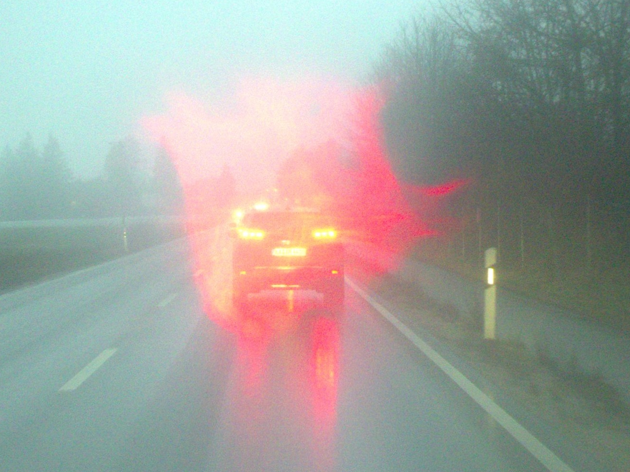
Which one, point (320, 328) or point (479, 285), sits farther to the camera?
point (320, 328)

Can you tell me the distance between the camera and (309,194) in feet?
80.0

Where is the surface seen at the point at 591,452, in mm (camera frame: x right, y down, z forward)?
(1851, 1438, 11007)

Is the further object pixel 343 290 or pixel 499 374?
pixel 343 290

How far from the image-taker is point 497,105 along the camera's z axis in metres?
52.6

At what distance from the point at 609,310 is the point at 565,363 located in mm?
10891

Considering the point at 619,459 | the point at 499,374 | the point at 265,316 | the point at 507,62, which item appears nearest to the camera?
the point at 619,459

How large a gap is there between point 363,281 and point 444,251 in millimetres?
5391

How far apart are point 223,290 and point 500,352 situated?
6604mm

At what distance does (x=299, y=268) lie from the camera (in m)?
24.4

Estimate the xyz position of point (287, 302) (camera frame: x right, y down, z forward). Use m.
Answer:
(-0.41, 1.00, 24.61)

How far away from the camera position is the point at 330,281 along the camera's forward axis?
968 inches

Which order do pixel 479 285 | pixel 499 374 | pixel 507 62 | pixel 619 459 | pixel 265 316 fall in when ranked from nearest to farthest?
pixel 619 459, pixel 499 374, pixel 479 285, pixel 265 316, pixel 507 62

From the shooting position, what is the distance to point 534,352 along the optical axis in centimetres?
1870

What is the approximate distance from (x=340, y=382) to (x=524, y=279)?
18.9 ft

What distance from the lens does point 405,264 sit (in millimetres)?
24564

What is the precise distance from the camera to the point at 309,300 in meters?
24.5

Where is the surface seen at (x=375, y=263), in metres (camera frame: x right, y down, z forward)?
(0.91, 0.41, 24.67)

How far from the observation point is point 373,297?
24495 millimetres

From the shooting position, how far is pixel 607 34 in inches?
1713

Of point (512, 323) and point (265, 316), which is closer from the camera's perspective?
point (512, 323)

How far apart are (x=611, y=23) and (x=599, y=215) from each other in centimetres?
510

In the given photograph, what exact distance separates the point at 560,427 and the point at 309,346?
12538 millimetres
